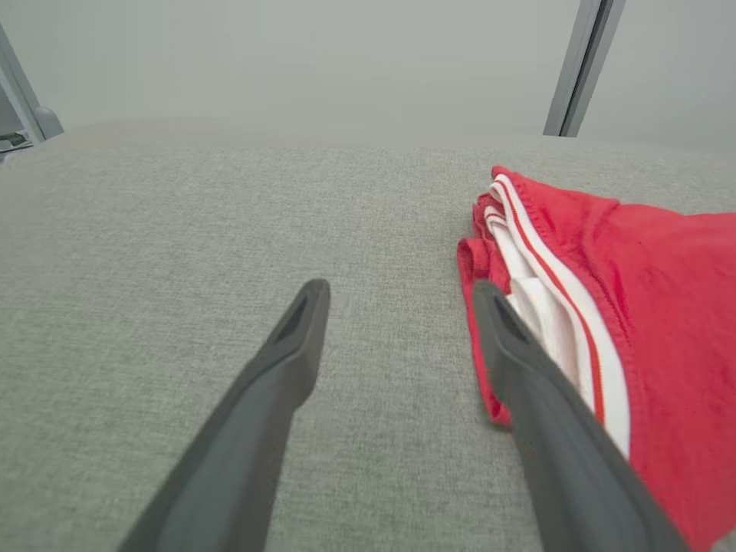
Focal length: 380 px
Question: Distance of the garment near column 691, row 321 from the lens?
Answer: approximately 13.7 cm

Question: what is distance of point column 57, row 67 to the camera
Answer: approximately 72.6 cm

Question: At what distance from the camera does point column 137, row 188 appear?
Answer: approximately 28.6 cm

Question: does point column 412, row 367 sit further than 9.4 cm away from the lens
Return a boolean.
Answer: true

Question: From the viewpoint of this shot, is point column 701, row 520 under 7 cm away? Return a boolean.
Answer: false

